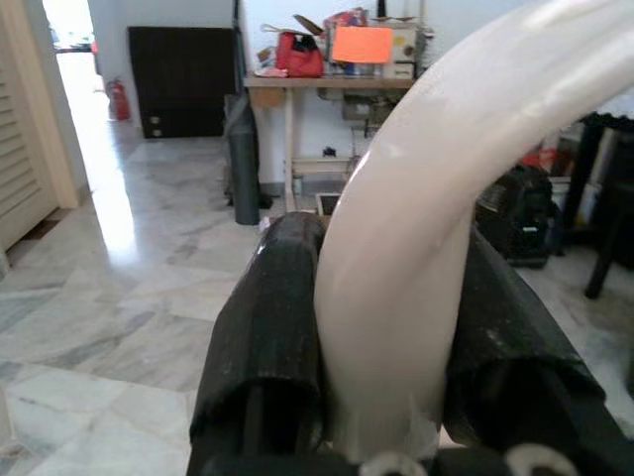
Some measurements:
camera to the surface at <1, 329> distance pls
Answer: about 1252 mm
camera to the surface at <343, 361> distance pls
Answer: about 59 mm
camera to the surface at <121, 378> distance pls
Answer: about 1074 mm
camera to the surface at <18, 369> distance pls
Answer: about 1103 mm
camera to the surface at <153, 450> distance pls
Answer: about 889 mm
